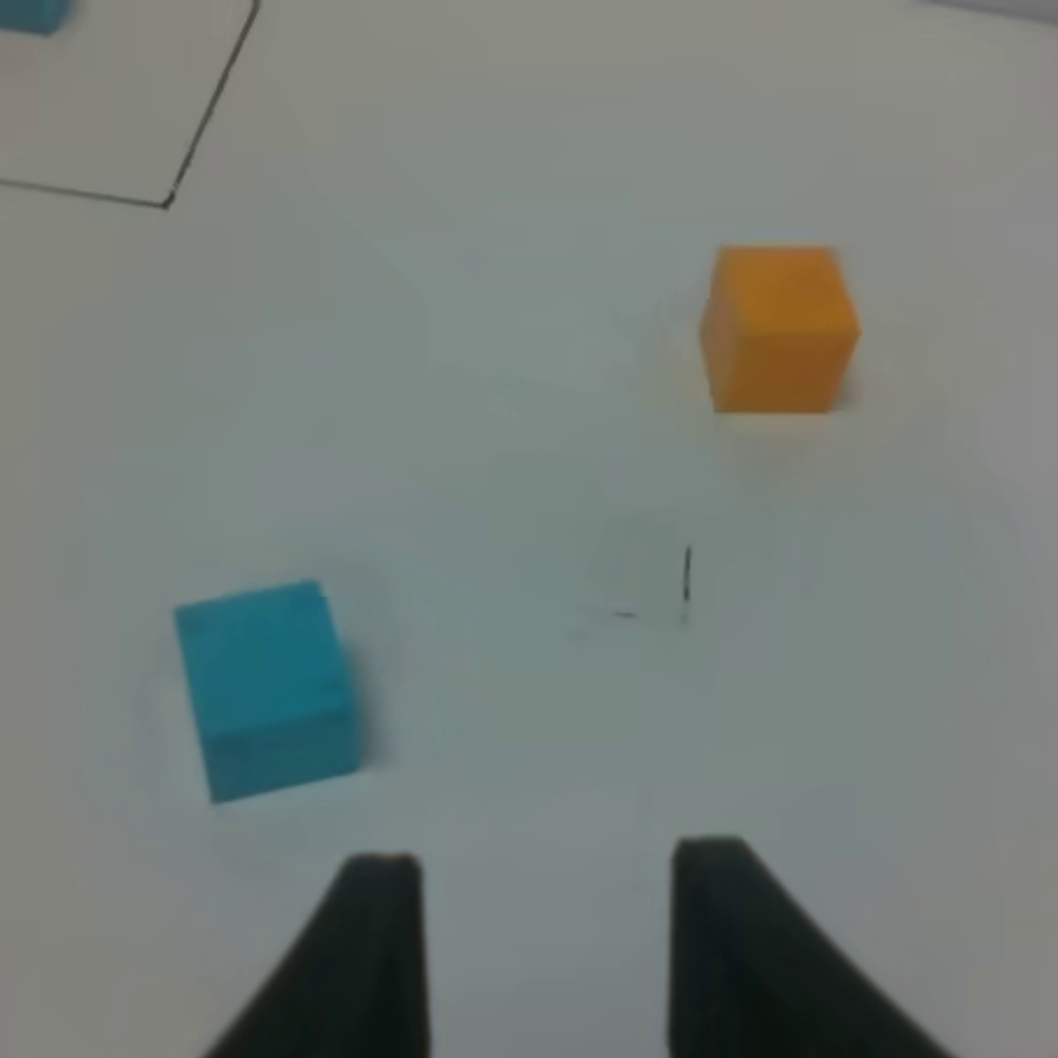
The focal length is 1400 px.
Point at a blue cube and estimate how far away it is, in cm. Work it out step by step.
Pixel: (269, 686)
Edge pixels: (252, 593), (294, 786)
Apparent span = √((294 − 252)² + (786 − 593)²) = 198 px
Real span ≈ 5.4 cm
Distance from the camera = focal length × real span / apparent span = 1400 × 5.4 / 198 = 38.2 cm
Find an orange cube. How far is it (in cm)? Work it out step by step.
Pixel: (779, 327)
Edge pixels: (779, 248), (779, 413)
Apparent span = 413 − 248 = 165 px
Real span ≈ 5.5 cm
Distance from the camera = focal length × real span / apparent span = 1400 × 5.5 / 165 = 46.7 cm
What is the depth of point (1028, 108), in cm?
60.0
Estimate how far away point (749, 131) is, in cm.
58.1
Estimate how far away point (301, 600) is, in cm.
37.8
